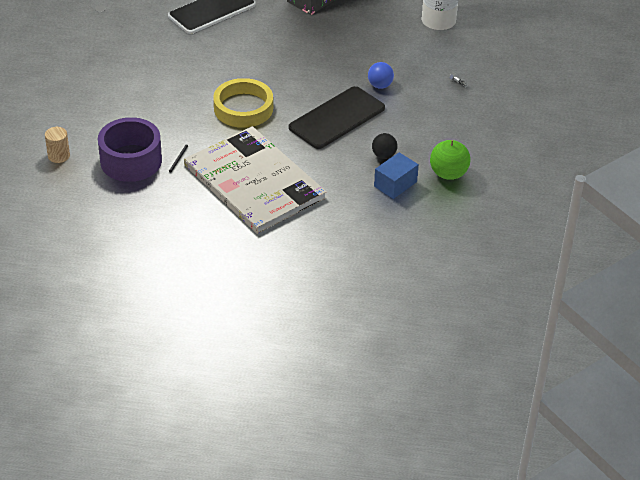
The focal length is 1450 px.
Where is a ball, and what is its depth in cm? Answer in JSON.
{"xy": [380, 75], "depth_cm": 234.8}
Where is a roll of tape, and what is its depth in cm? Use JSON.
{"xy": [133, 161], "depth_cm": 217.7}
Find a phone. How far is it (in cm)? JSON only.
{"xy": [207, 13], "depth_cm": 250.4}
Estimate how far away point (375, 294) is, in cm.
204.6
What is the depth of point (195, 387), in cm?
191.8
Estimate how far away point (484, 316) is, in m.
2.020
